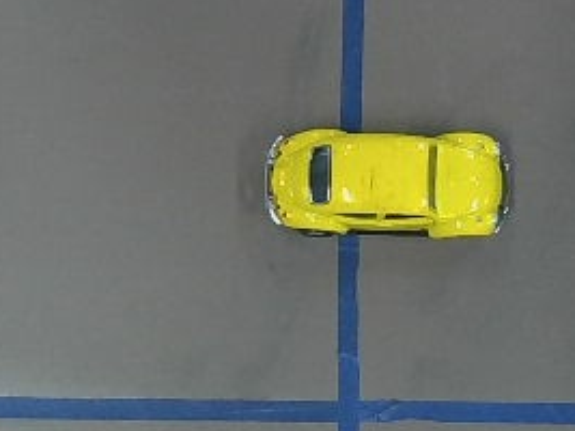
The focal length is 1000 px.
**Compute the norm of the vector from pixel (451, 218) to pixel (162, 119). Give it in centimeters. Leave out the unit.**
14.1

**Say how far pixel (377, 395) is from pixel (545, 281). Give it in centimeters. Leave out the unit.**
9.7

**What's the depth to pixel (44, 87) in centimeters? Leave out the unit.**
47.3

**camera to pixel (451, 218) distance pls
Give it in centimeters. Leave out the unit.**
45.4

